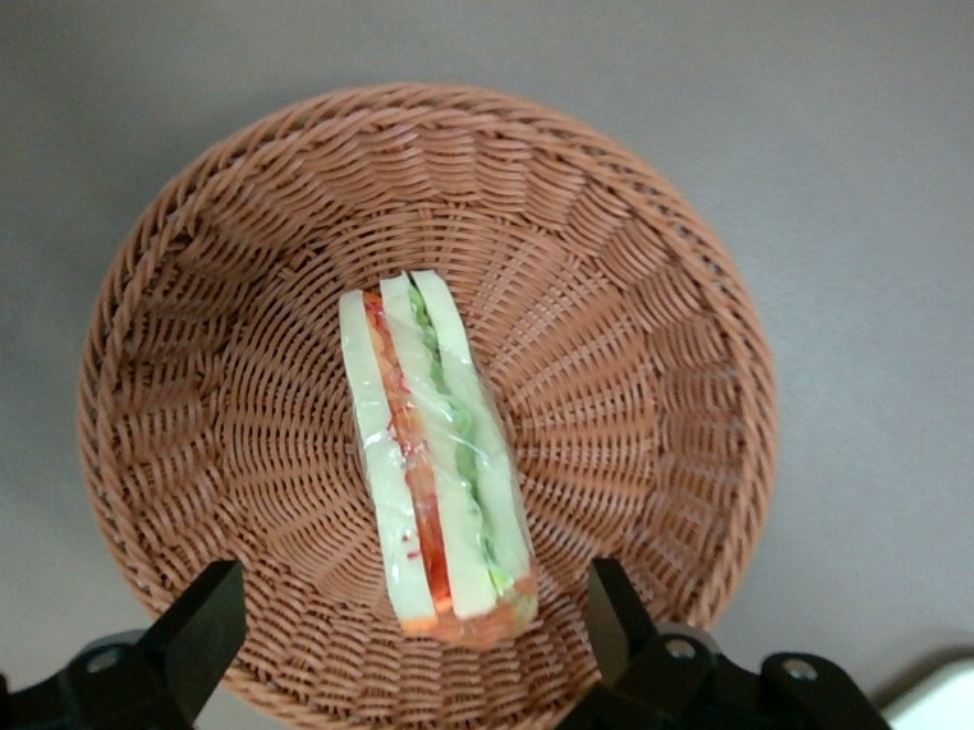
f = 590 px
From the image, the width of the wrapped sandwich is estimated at 4.9 cm.
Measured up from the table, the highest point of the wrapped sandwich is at 12.3 cm.
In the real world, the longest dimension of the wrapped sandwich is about 15.1 cm.
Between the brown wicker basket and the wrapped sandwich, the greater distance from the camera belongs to the brown wicker basket.
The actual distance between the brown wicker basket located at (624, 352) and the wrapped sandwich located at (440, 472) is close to 11.8 cm.
